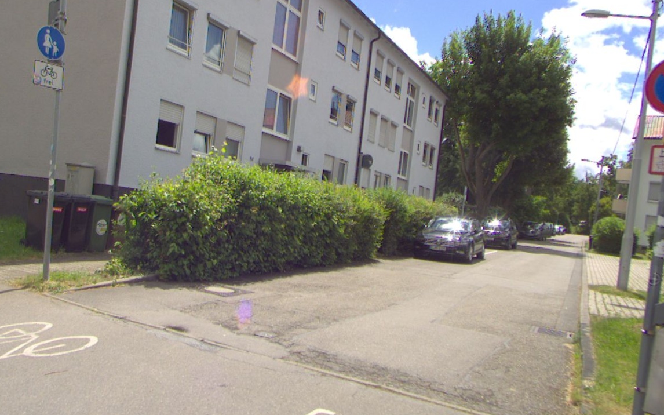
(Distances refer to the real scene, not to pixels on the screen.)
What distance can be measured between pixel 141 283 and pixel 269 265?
3.52 m

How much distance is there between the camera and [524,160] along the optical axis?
50364 millimetres

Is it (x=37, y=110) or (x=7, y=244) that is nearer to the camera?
(x=7, y=244)

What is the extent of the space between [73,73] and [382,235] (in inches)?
372

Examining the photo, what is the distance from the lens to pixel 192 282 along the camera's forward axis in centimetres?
880

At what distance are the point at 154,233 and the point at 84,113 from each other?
18.5 ft

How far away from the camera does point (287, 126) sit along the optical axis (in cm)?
2049

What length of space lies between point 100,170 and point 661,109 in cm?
1124

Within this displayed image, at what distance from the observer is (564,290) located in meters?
14.9

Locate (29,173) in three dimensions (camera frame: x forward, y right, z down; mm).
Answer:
(13721, -7716, -852)

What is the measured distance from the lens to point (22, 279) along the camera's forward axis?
721cm

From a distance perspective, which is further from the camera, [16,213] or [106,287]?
[16,213]

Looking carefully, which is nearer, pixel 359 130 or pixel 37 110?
pixel 37 110

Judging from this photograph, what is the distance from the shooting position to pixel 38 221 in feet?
31.1

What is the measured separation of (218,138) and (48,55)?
9.50 meters

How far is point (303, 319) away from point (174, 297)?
69.7 inches

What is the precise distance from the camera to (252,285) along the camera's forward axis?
9503 mm

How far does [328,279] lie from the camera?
37.3ft

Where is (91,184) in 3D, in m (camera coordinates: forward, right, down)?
(12.54, -5.54, -0.52)

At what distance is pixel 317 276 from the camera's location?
1167 centimetres

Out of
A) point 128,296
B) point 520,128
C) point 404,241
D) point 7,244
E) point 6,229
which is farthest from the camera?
point 520,128

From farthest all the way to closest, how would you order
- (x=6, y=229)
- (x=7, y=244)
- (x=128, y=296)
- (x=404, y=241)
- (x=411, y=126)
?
(x=411, y=126) > (x=404, y=241) > (x=6, y=229) > (x=7, y=244) > (x=128, y=296)

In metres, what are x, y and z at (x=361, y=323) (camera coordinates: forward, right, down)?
(7.22, 0.35, 1.39)
